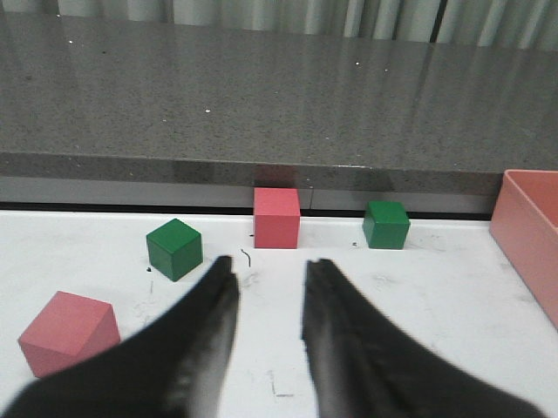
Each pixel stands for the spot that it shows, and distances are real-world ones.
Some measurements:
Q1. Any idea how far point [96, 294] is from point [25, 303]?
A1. 0.074 m

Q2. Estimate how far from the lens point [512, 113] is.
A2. 0.792 m

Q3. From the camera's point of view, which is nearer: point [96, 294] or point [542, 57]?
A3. point [96, 294]

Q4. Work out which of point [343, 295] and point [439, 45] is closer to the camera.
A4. point [343, 295]

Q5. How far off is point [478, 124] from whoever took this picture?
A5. 0.740 m

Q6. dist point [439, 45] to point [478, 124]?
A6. 0.471 m

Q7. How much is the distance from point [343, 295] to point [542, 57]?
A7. 1.269 m

